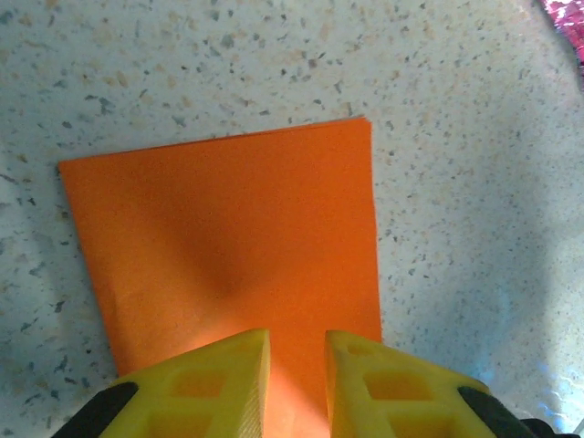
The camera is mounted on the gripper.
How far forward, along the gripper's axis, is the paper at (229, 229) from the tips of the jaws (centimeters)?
about 2.3 centimeters

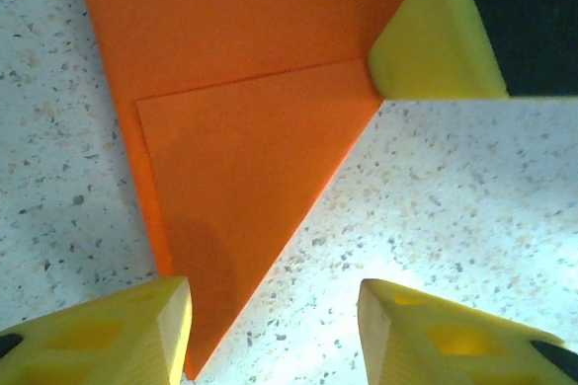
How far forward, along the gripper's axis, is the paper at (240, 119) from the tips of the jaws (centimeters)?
about 5.0 centimeters

